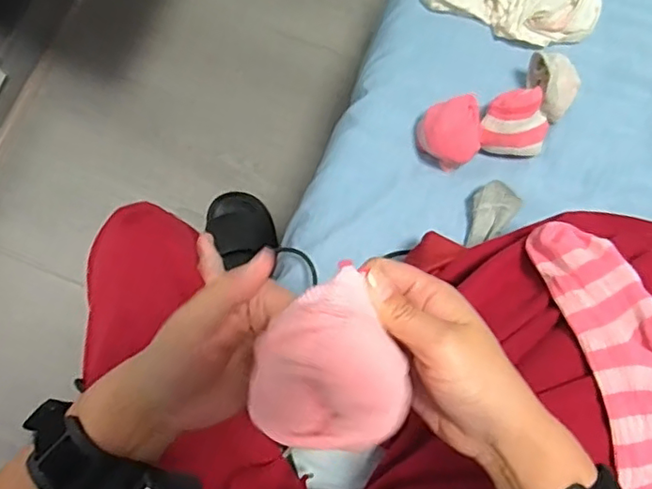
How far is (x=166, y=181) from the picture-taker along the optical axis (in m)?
1.144

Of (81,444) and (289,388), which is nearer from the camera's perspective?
(289,388)

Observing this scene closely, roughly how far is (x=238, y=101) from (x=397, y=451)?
2.733 ft

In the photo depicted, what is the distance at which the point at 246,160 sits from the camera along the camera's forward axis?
3.696 ft

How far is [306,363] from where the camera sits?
0.823ft

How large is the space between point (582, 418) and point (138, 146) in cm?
98.6

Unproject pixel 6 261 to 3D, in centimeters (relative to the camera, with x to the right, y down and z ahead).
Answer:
(-59.3, 3.3, 115.3)

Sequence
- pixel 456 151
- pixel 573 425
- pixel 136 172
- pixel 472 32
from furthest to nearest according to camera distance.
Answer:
pixel 136 172 → pixel 472 32 → pixel 456 151 → pixel 573 425

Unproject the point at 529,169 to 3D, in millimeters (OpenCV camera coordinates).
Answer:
(220, -81, 611)

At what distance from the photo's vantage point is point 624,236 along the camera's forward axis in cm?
43.7

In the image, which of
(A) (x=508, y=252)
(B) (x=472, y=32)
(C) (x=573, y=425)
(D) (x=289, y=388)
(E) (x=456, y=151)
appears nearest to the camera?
(D) (x=289, y=388)

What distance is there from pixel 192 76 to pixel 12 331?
60.3 cm

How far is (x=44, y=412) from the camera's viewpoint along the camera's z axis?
1.088ft

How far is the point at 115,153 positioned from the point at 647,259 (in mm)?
1009

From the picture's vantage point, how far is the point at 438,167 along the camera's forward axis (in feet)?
2.074

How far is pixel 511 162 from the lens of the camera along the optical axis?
62.0 cm

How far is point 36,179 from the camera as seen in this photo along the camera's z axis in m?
1.167

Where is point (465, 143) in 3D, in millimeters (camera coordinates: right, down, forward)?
(144, -104, 591)

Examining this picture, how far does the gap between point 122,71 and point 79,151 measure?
0.181 metres

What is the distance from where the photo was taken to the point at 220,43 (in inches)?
46.57

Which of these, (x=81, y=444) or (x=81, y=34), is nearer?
(x=81, y=444)

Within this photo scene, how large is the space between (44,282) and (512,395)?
1.108 m

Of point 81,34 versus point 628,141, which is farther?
point 81,34
